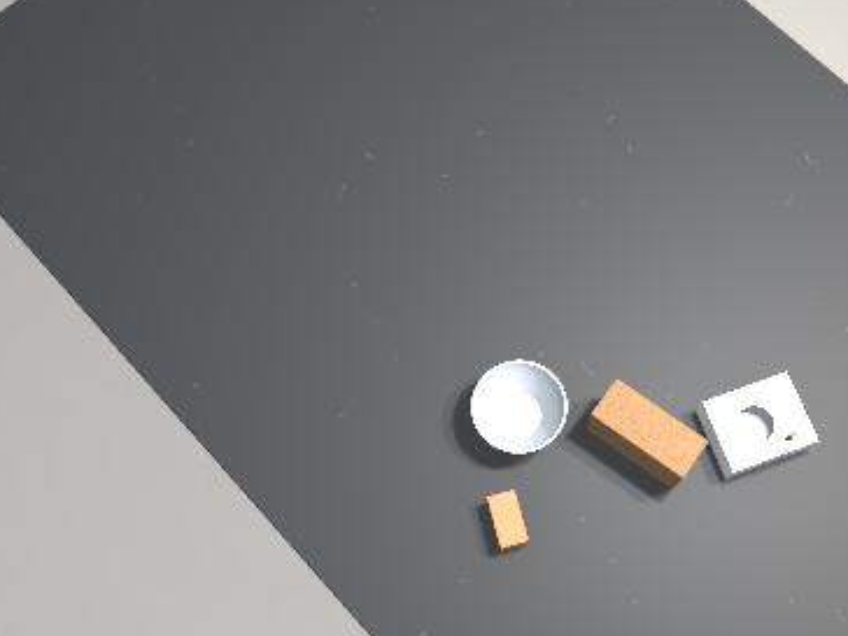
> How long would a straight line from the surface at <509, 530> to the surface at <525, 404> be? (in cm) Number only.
14
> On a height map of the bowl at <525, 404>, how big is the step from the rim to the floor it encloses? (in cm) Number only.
4
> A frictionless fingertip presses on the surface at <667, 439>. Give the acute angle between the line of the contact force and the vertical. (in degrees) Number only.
0
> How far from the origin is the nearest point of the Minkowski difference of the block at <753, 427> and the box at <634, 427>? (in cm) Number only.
2
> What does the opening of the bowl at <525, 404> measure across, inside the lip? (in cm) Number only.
9
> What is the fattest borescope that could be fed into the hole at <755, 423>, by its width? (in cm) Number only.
4
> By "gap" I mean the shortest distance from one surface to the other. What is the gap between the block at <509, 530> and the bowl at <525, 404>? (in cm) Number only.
4
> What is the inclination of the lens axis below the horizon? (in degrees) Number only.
69
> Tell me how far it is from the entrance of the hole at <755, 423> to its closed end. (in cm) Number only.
3
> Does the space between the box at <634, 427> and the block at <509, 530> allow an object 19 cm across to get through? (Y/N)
N.
